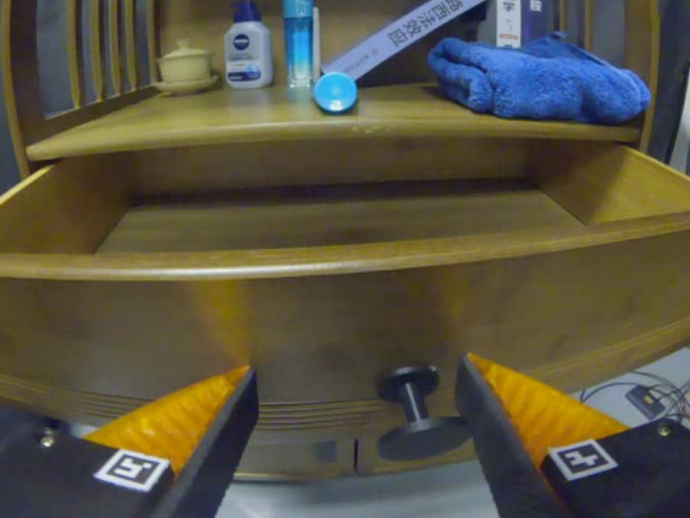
How far does the wooden drawer @ (323, 317) sit from pixel (515, 198) (inches)?
Answer: 14.2in
How far does the white bottle @ (248, 48) sit from the small blue disc @ (336, 91) (inches)?
Answer: 10.6in
How far does the blue towel @ (537, 77) sit from pixel (270, 82) (inches)?
Answer: 13.8in
How far does the blue pump bottle @ (301, 37) sit from the countertop @ (248, 119) (inches)?
Answer: 10.9in
How far does pixel (336, 308) sit from the small lidded cup @ (186, 66) (inches)?
Answer: 18.2in
How far does pixel (525, 302) sit from pixel (325, 419) (inches)?
Answer: 3.9in
